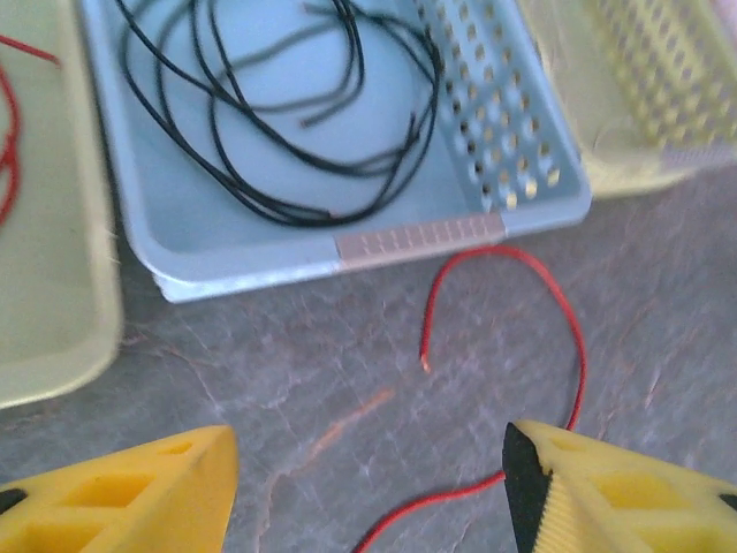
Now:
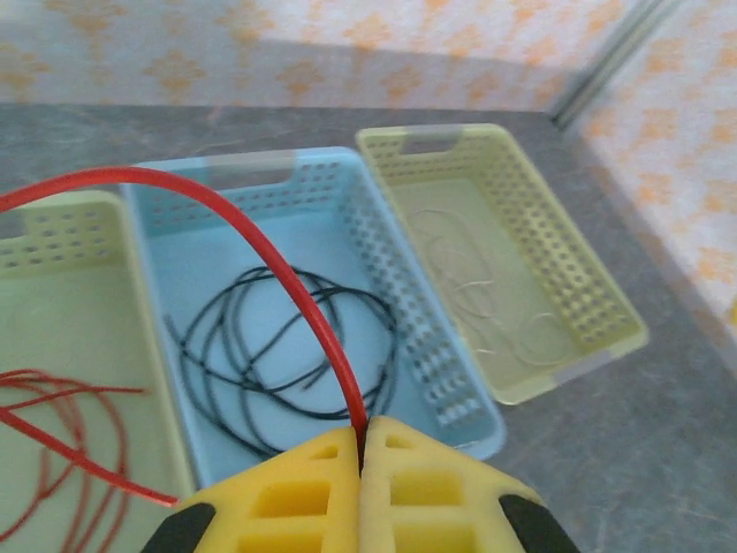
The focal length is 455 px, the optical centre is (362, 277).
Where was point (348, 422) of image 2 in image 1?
[356, 183]
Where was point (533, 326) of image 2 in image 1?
[608, 135]
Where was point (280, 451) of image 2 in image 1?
[258, 189]
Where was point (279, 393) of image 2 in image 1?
[265, 118]
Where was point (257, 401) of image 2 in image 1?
[231, 121]
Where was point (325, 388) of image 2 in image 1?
[332, 131]
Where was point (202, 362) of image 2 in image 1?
[155, 47]
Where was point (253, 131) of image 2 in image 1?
out of view
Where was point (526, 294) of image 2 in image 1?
[605, 96]
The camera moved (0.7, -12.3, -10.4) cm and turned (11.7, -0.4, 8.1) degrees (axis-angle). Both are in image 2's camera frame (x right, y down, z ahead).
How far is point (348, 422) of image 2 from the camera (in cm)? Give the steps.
Same point in image 1: (356, 183)
Lens distortion: small
Corrected for the turn = (356, 183) rotated by (-11.7, 0.4, -8.1) degrees = (353, 278)
Parallax in y = 278 − 422 = -144 px
Pixels from centre = 278 − 277 = 1 px
Depth = (focal length × move down − pixels from centre × move ahead) ÷ parallax = (455 × (-12.3) − 1 × (-10.4)) ÷ (-144) = (-5596.5 − (-10.4)) ÷ (-144) = -5586.1 ÷ (-144) = 38.8 cm
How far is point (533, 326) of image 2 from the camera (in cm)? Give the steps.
Same point in image 1: (608, 135)
Lens distortion: small
Corrected for the turn = (608, 135) rotated by (-11.7, 0.4, -8.1) degrees = (585, 200)
Parallax in y = 200 − 326 = -126 px
Pixels from centre = 200 − 277 = -77 px
Depth = (focal length × move down − pixels from centre × move ahead) ÷ parallax = (455 × (-12.3) − (-77) × (-10.4)) ÷ (-126) = (-5596.5 − 800.8) ÷ (-126) = -6397.3 ÷ (-126) = 50.8 cm
